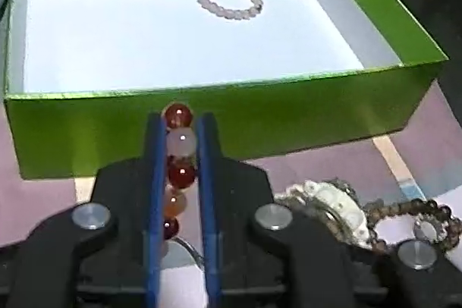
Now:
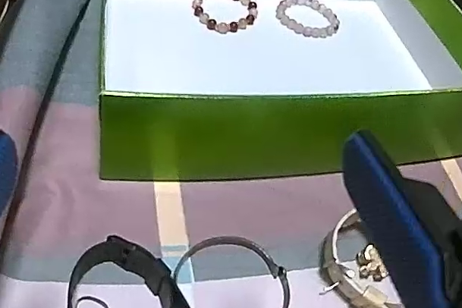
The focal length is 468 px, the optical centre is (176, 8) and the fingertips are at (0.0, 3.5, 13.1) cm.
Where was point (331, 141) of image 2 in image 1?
[259, 125]
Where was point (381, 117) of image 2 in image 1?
[307, 100]
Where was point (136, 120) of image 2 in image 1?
[49, 120]
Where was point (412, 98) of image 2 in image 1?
[337, 79]
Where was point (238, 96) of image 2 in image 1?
[149, 90]
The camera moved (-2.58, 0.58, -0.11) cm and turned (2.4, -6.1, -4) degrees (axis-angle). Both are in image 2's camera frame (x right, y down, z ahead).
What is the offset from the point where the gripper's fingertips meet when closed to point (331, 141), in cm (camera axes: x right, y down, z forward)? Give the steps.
Same point in image 1: (259, 125)
Lens distortion: too large to triangulate
Depth ≈ 25.2 cm
Right of the camera ≈ 9.0 cm
Down from the camera ≈ 7.7 cm
Offset = (right, down, depth) - fingertips = (9.0, 7.7, 25.2) - (0.0, 3.5, 13.1) = (9.0, 4.2, 12.1) cm
Between the fingers? no
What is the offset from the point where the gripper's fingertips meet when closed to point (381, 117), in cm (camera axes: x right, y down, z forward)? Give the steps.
Same point in image 1: (307, 100)
Lens distortion: too large to triangulate
Depth ≈ 24.5 cm
Right of the camera ≈ 11.8 cm
Down from the camera ≈ 6.3 cm
Offset = (right, down, depth) - fingertips = (11.8, 6.3, 24.5) - (0.0, 3.5, 13.1) = (11.8, 2.8, 11.4) cm
Between the fingers? no
